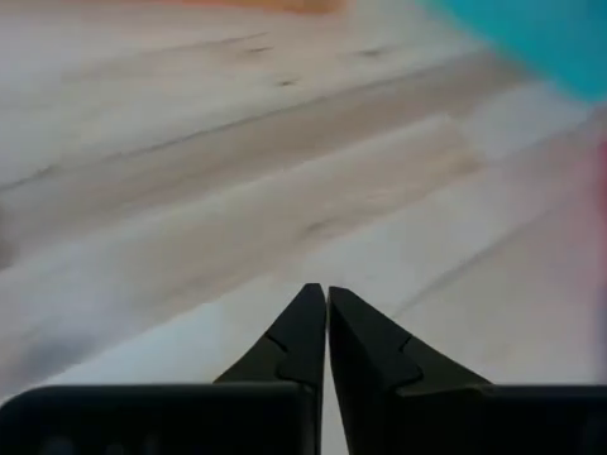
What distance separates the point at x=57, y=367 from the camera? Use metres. 0.137 m.
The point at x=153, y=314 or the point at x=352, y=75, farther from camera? The point at x=352, y=75.
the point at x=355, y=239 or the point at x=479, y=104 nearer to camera The point at x=355, y=239.
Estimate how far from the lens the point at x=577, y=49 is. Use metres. 0.315 m.
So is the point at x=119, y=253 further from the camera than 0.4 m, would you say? Nope.
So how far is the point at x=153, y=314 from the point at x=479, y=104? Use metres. 0.260 m.
